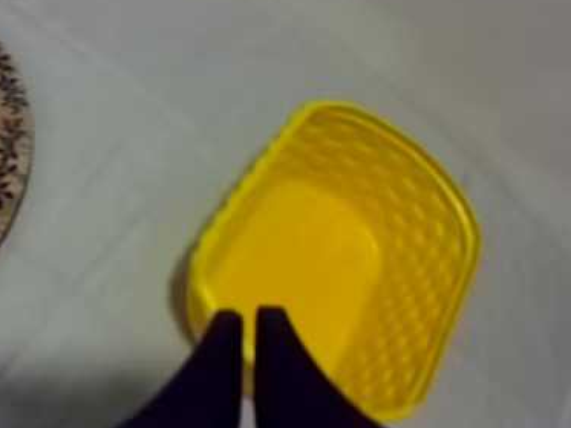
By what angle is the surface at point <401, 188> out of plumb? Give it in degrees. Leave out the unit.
7
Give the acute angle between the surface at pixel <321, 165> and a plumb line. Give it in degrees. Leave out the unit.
9
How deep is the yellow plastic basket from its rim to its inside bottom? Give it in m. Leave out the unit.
0.103
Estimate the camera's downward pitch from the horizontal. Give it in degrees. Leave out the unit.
58
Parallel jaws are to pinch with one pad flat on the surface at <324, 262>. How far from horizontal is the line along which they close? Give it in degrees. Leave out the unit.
89
